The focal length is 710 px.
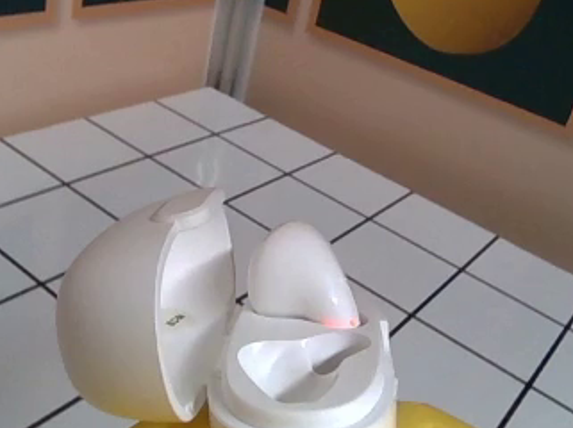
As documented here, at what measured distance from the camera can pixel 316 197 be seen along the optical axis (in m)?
0.698

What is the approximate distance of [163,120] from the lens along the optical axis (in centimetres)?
77.0

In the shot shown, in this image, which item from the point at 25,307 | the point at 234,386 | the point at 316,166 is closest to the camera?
the point at 234,386

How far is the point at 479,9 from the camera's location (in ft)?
2.358

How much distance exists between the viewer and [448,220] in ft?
2.354

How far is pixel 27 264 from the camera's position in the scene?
0.514m

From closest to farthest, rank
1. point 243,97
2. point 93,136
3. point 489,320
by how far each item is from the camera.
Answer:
1. point 489,320
2. point 93,136
3. point 243,97

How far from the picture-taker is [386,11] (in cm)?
77.6

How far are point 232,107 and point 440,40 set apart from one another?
0.253m

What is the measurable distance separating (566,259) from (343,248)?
26.9 centimetres

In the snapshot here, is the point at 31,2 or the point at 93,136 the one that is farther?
the point at 93,136

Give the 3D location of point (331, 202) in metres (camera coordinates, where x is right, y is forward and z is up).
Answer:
(0.044, 0.693, 0.012)

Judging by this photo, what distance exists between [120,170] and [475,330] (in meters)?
0.347

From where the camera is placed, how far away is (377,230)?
0.665 m

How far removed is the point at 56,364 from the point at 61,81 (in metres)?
0.365

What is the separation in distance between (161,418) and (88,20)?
69.1 centimetres

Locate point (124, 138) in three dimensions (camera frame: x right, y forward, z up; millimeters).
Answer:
(-165, 713, 77)

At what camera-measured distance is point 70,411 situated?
1.352 feet

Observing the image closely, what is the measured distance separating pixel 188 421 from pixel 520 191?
0.721 metres

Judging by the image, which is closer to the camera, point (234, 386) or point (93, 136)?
point (234, 386)

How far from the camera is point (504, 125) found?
0.739 metres

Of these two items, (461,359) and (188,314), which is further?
(461,359)

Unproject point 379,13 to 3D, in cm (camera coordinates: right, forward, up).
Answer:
(10.4, 78.2, 22.4)
